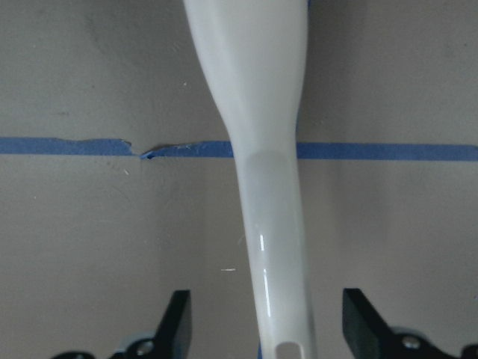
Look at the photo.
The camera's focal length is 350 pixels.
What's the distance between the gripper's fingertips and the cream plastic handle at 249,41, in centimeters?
11.5 centimeters
